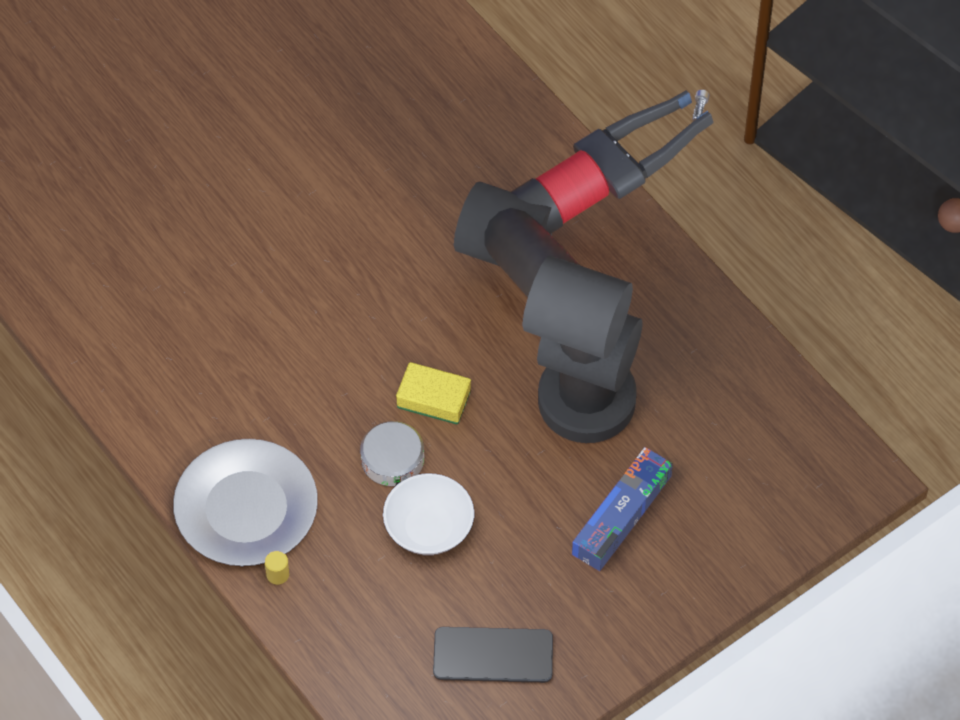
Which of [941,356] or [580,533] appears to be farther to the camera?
[941,356]

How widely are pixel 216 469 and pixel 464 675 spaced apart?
451 mm

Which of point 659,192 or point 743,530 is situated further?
point 659,192

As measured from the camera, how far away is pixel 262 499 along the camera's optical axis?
4144 mm

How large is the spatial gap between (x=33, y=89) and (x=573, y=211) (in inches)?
33.03

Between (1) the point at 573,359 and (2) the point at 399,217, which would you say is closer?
(1) the point at 573,359

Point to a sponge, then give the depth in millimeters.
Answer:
(433, 393), 4194 millimeters

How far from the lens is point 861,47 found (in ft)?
16.515

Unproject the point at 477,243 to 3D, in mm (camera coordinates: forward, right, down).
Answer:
(4212, -3, -158)

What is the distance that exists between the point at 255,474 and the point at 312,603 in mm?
208

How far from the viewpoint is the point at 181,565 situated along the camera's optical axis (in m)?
4.869

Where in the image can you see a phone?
(493, 654)

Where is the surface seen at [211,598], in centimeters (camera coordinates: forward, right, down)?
(483.9, -41.8, 37.2)

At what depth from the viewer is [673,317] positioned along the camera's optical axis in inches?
169.12

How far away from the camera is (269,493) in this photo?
4.149 metres

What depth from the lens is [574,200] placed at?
4229 millimetres

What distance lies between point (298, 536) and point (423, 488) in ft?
0.587

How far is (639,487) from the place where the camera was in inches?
162.01

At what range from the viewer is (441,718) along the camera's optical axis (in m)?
3.982
